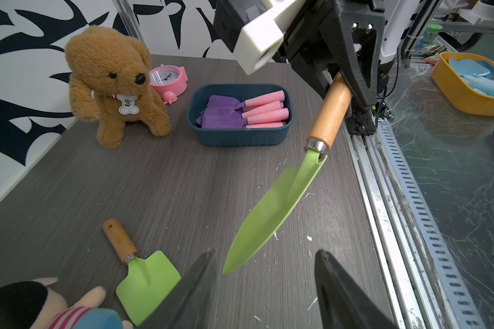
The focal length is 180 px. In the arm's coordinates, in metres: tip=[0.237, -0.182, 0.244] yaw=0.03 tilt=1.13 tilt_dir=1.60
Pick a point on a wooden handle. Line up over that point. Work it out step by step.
Wooden handle: at (337, 101)
Spot straight below the gripper: (262, 295)
Error right in the image ≈ 0.064 m
Error up in the image ≈ 0.111 m
Image right, in the arm's axes = (cos(yaw), sin(yaw)) = (cos(0.03), sin(0.03)) = (1.000, 0.030)
Image up, in the arm's axes = (-sin(yaw), cos(yaw)) = (-0.030, 1.000)
Move = error right × image right + error up × image up = 0.064 × (1.000, 0.030) + 0.111 × (-0.030, 1.000) = (0.061, 0.113) m
Goal = tip + move = (0.237, -0.182) + (0.061, 0.113) = (0.298, -0.069) m
Distance to move = √(0.061² + 0.113²) = 0.128 m
Lined up before the move (within 0.02 m)? 0.128 ≥ 0.02, so no
